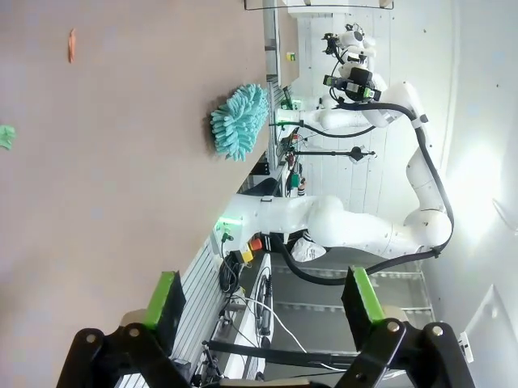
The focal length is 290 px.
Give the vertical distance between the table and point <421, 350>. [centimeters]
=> Approximately 24.0 cm.
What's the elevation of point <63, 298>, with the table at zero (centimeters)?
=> Approximately 0.0 cm.
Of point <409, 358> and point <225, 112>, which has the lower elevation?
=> Point <225, 112>.
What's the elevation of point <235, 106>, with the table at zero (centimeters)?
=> Approximately 4.2 cm.
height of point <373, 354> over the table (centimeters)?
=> Approximately 21.9 cm.
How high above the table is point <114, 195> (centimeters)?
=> Approximately 0.0 cm.
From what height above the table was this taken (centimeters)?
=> Approximately 19.9 cm.
